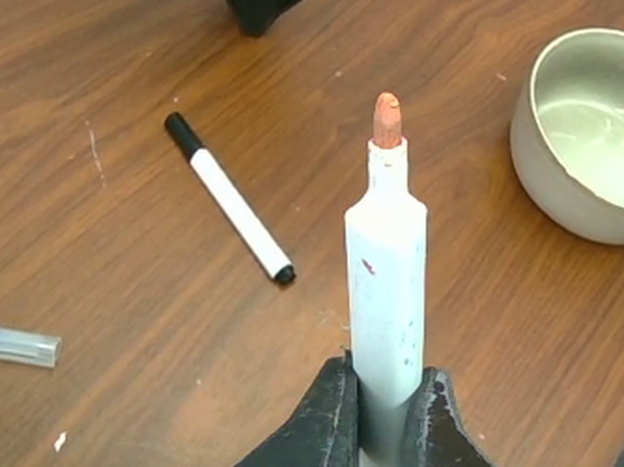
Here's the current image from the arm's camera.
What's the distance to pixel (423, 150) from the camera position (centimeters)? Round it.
Approx. 47 cm.

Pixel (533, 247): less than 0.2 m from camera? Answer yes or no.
No.

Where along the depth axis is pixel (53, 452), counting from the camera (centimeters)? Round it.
Approx. 35 cm.

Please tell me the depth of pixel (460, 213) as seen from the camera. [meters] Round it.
Approx. 0.45 m.

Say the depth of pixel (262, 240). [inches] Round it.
Approx. 16 in.

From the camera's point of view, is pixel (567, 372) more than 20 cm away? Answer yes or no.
Yes.

